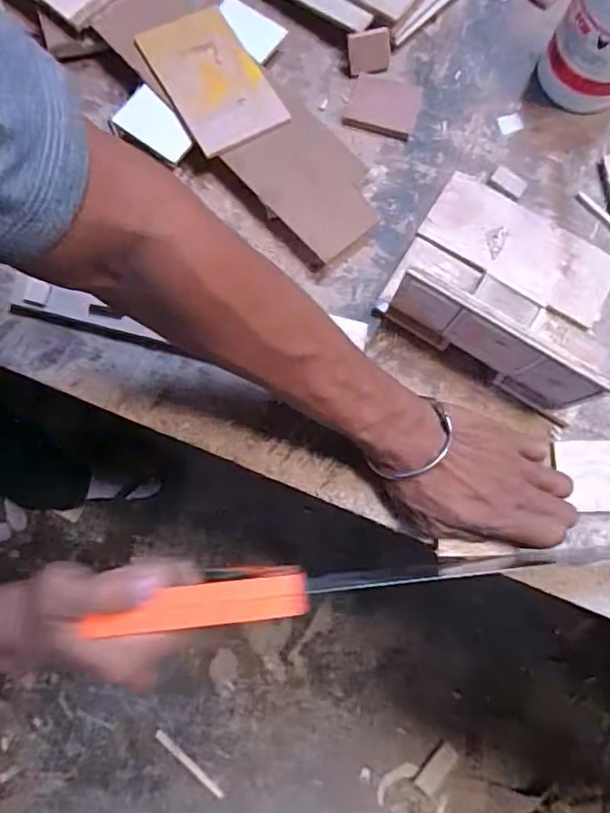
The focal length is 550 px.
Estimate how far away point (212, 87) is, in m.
0.445
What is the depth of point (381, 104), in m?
0.472
